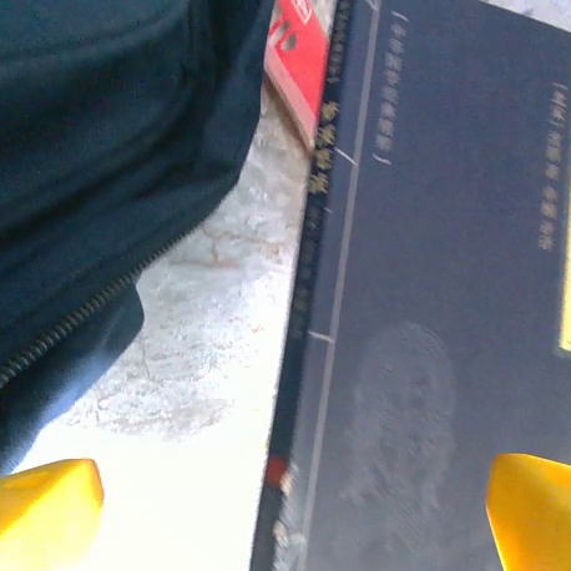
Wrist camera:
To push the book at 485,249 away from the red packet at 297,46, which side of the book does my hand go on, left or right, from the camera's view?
left
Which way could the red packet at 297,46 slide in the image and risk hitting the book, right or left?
right
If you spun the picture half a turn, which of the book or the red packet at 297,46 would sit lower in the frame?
the red packet
